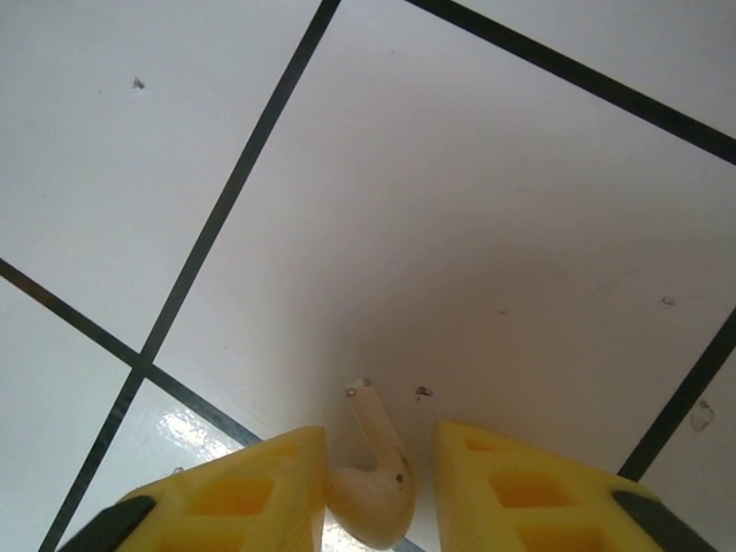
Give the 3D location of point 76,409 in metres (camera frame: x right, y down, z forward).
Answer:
(-0.071, 0.032, 0.110)

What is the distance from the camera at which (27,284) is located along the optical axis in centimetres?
11.1

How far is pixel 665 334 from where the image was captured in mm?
85

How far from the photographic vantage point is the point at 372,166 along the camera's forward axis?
9.4 centimetres

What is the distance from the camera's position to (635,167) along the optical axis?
85 mm

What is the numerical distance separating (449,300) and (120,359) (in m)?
0.078

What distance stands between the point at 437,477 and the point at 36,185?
11.5cm

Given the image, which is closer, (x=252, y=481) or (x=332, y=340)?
(x=252, y=481)

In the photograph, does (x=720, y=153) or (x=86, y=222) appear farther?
(x=86, y=222)

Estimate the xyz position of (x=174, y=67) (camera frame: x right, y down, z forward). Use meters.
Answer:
(-0.044, -0.048, 0.101)

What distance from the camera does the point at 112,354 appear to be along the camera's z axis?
0.353ft

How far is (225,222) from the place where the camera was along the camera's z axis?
10.1 centimetres

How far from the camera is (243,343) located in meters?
0.101

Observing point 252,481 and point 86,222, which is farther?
point 86,222

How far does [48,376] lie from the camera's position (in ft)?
0.365

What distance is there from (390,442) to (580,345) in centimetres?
4.2

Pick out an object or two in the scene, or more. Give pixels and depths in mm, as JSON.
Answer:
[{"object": "pale beige earbud", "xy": [374, 488], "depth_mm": 89}]

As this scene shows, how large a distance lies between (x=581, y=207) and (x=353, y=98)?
0.166 ft
